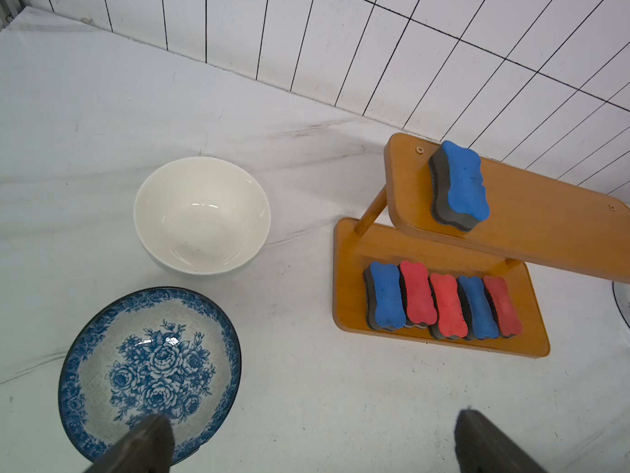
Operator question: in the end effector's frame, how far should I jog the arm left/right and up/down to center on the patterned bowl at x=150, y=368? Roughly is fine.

left: 13 cm / down: 11 cm

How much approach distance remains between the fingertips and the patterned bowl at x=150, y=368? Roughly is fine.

roughly 13 cm

